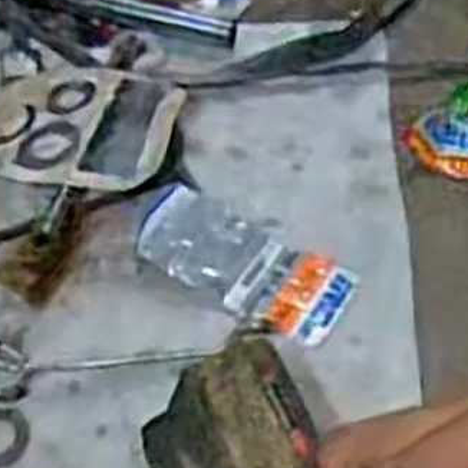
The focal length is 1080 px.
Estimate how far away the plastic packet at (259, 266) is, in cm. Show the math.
Edges: (144, 218), (341, 318)
Actual size ≈ 17.5 cm
Apparent size = sqrt((341 - 144)^2 + (318 - 218)^2) = 221 px
Distance = focal length * actual size / apparent size = 1080 * 17.5 / 221 = 85.5 cm
